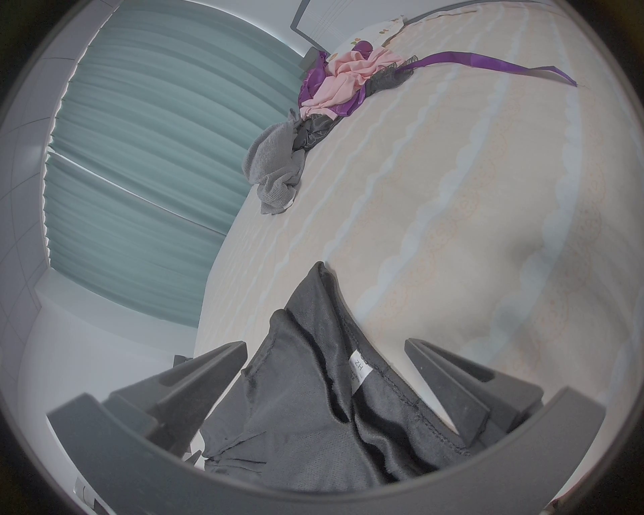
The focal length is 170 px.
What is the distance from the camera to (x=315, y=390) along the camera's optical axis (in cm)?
11.2

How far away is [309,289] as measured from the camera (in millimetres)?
167

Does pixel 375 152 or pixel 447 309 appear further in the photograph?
pixel 375 152

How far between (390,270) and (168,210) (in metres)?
1.838

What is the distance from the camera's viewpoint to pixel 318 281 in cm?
16.0

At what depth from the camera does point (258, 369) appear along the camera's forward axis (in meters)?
0.184

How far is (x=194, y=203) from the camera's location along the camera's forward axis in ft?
4.194

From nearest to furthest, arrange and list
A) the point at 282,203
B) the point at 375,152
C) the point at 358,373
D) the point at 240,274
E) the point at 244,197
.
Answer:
the point at 358,373, the point at 375,152, the point at 282,203, the point at 240,274, the point at 244,197

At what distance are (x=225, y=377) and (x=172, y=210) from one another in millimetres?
1793

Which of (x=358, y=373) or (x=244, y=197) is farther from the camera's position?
(x=244, y=197)

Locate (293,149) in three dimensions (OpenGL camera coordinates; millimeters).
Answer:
(-71, 273, -390)

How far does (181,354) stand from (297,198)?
102.16 inches

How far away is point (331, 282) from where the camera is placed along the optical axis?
0.158 metres

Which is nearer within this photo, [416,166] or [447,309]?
[447,309]

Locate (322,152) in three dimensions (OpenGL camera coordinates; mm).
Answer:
(1, 213, -318)

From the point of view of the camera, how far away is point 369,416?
86 mm

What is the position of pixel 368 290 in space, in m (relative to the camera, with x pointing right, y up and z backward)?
(0.036, -0.025, -0.130)

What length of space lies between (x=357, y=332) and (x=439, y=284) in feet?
0.217

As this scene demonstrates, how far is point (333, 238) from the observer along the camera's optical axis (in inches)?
7.31

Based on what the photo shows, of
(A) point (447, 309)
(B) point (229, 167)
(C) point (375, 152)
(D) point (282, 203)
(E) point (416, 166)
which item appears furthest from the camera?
(B) point (229, 167)

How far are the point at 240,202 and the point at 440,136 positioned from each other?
1.612 m

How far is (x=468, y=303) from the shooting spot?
0.074 m

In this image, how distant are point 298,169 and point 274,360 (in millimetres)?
366
